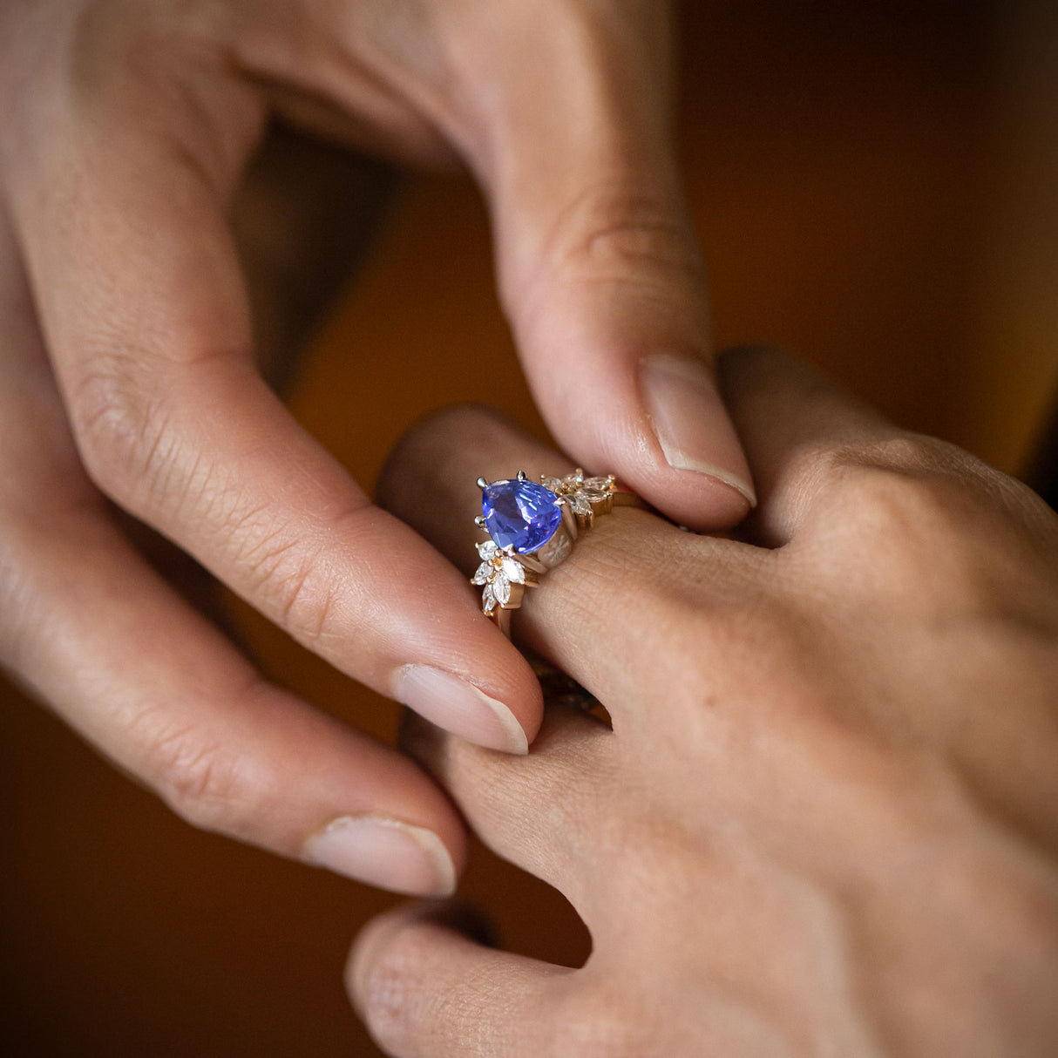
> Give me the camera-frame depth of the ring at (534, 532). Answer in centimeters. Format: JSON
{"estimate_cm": 16.1}
